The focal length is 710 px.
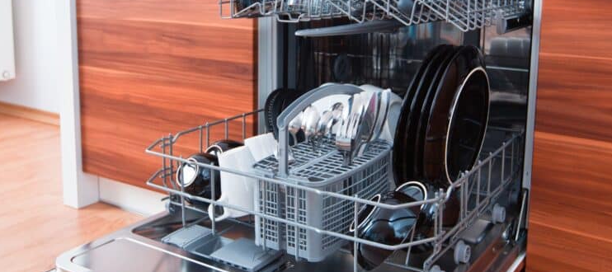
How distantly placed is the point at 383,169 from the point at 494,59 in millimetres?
361

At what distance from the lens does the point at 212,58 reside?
1.43 m

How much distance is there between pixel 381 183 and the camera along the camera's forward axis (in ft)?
3.05

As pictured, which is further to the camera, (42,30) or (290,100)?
(42,30)

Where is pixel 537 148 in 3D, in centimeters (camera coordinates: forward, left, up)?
(100, -32, -2)

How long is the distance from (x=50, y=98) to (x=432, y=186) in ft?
8.71

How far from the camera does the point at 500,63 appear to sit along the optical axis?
3.84ft

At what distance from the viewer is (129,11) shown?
5.10 feet

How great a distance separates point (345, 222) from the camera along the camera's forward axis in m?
0.86

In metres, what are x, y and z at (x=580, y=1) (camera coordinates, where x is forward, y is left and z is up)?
(0.93, -0.36, 0.18)

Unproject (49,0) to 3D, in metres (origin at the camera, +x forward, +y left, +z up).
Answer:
(3.08, 1.11, 0.59)

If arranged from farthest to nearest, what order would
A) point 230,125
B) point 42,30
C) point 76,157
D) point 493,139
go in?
point 42,30 → point 76,157 → point 230,125 → point 493,139

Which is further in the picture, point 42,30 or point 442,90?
point 42,30

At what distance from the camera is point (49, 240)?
172 centimetres

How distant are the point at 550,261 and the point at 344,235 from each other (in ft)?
1.38

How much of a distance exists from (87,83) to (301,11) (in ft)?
2.98

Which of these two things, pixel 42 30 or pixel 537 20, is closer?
pixel 537 20

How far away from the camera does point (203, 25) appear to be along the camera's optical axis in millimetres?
1425

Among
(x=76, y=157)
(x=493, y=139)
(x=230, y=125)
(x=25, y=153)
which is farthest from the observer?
(x=25, y=153)

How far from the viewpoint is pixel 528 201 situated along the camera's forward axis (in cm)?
105

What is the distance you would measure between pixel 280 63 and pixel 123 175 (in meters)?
0.58

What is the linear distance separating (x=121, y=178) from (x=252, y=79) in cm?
53

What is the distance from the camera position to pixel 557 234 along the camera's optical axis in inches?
39.8
